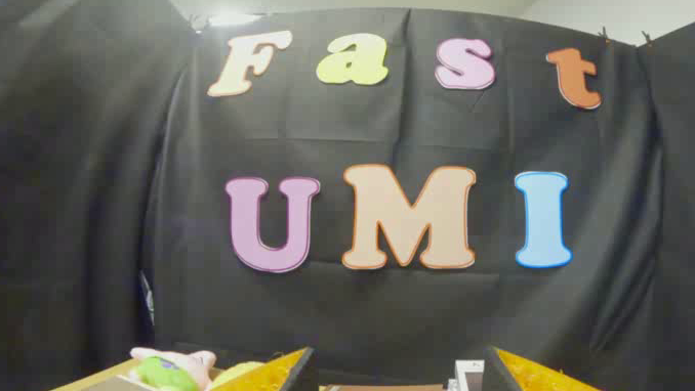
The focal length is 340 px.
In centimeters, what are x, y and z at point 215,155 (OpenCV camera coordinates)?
(-45.8, -16.5, 109.6)

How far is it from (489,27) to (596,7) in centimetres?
79.7

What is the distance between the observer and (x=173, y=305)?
987 mm

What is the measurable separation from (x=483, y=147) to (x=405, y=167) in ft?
0.79

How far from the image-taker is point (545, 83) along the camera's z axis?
0.92 meters

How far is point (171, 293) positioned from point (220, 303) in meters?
0.20

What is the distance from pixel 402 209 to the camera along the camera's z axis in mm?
927

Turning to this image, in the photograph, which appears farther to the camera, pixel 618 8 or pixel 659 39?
pixel 618 8

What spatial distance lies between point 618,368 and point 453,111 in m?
1.07

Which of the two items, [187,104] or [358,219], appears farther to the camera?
[187,104]

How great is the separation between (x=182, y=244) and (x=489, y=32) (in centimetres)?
136.2

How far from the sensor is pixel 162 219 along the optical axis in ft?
3.42

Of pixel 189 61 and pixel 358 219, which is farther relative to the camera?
pixel 189 61

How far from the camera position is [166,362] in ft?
1.86

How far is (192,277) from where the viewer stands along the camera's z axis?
101.3 centimetres

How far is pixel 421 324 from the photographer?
33.27 inches

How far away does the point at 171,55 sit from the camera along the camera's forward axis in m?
1.14

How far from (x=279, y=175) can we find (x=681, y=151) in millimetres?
1259

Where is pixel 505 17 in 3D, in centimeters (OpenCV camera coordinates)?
(55.6, -80.6, 101.6)

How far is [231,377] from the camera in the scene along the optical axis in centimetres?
54.9

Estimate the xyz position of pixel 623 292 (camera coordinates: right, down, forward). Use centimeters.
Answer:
(77.4, 30.6, 67.9)
